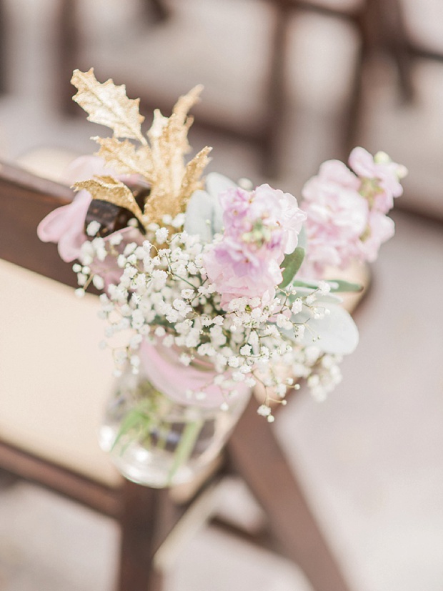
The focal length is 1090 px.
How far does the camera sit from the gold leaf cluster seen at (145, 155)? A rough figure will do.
55 centimetres

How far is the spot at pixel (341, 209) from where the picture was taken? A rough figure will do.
57 centimetres

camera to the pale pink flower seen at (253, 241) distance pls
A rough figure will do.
48 centimetres

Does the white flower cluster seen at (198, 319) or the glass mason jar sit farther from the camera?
The glass mason jar

